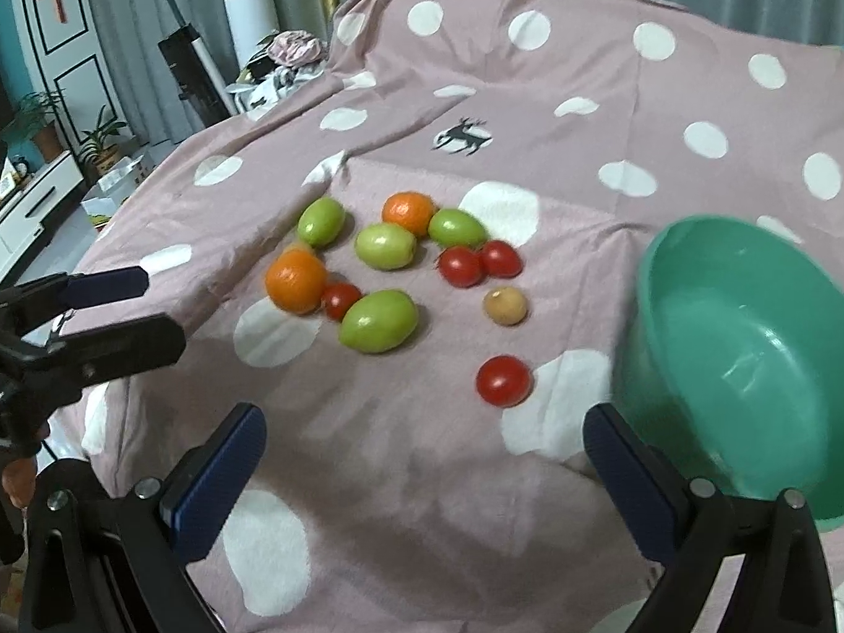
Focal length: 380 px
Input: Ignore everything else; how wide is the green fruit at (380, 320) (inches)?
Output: 1.4 inches.
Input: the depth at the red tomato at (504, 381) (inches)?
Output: 7.8 inches.
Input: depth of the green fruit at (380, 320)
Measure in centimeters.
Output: 22.4 centimeters.
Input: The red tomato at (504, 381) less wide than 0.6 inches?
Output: No.
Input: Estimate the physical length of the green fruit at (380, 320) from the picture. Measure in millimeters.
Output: 51 millimeters.
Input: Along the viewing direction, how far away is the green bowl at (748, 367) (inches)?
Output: 8.0 inches.
